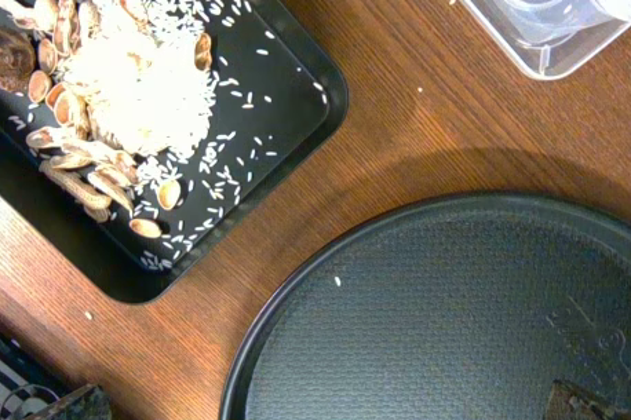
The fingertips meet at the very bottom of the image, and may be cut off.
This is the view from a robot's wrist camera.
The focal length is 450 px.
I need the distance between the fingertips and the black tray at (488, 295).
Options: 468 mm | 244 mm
244 mm
